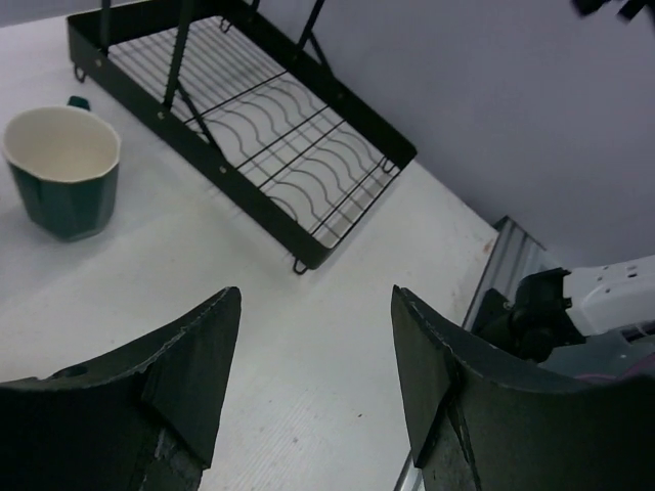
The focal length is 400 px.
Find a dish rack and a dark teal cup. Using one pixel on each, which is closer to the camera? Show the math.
Dish rack: pixel (258, 113), depth ≈ 57.6 cm
Dark teal cup: pixel (62, 152), depth ≈ 33.0 cm
Comparison: 33.0 < 57.6
Answer: dark teal cup
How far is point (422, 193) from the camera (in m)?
0.682
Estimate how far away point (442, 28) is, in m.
0.623
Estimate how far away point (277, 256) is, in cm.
48.9
